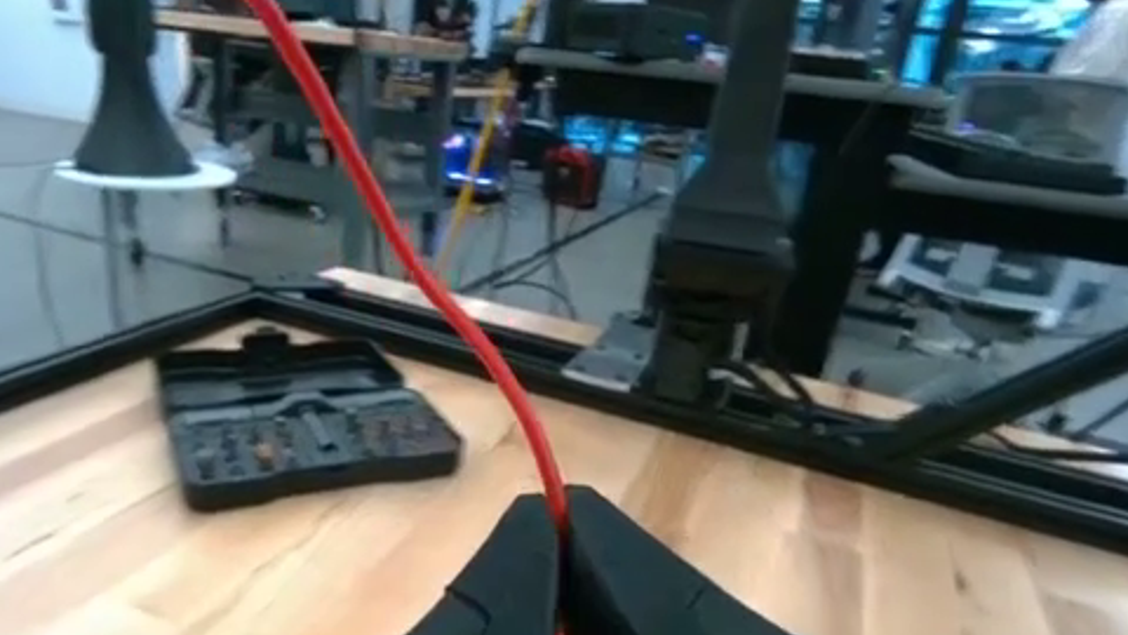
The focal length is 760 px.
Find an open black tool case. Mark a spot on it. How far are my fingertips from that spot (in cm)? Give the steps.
Where the fingertips would meet: at (556, 533), depth ≈ 11.0 cm
Open black tool case: at (304, 422), depth ≈ 45.2 cm
Forward = object depth - fingertip depth = 45.2 - 11.0 = 34.2 cm
Right of the fingertips ≈ -11.8 cm
Down from the fingertips ≈ -0.6 cm
Straight-line distance = √(forward² + right² + down²) = √(34.2² + (-11.8)² + (-0.6)²) = 36.2 cm
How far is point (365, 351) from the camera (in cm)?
58.9
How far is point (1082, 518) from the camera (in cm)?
45.1
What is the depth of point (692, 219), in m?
0.487
